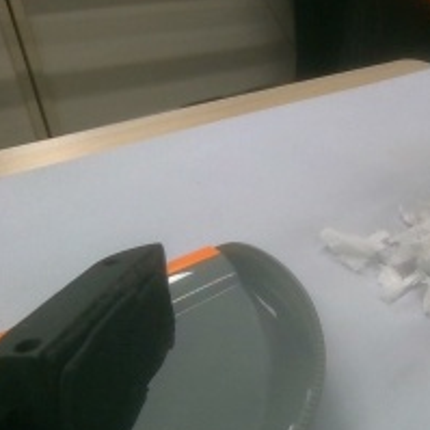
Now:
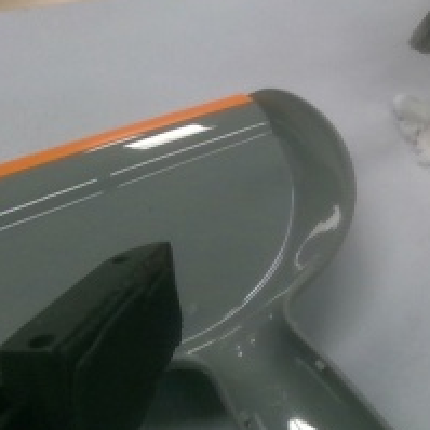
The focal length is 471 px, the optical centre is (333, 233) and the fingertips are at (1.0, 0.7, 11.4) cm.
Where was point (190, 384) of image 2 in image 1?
out of view
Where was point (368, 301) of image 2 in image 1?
out of view
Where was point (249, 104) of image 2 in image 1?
[217, 257]
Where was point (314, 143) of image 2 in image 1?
[281, 293]
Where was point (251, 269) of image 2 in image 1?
out of view
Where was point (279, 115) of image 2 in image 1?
[246, 266]
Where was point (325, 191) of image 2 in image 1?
[295, 343]
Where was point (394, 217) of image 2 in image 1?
[365, 360]
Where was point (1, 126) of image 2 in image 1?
out of view
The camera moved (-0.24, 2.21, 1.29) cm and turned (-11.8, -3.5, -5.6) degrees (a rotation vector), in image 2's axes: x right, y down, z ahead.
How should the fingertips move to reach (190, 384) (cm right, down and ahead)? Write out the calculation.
Same point in image 1: out of view, so can't triangulate
Depth ~ 14.9 cm
Right of the camera = (x - centre x) * depth / focal length = (190 - 333) * 14.9 / 471 = -4.5 cm
Down from the camera = (y - centre y) * depth / focal length = (384 - 233) * 14.9 / 471 = 4.8 cm
From the fingertips = (right, down, depth) - fingertips = (-4.5, 4.8, 14.9) - (1.0, 0.7, 11.4) = (-5.5, 4.1, 3.5) cm
Is that point where the fingertips would close? no
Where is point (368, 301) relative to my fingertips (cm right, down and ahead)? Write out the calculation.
Same point in image 1: out of view, so can't triangulate
Depth ~ 17.7 cm
Right of the camera = (x - centre x) * depth / focal length = (368 - 333) * 17.7 / 471 = 1.3 cm
Down from the camera = (y - centre y) * depth / focal length = (301 - 233) * 17.7 / 471 = 2.6 cm
From the fingertips = (right, down, depth) - fingertips = (1.3, 2.6, 17.7) - (1.0, 0.7, 11.4) = (0.3, 1.9, 6.3) cm
Is that point where the fingertips would close? no
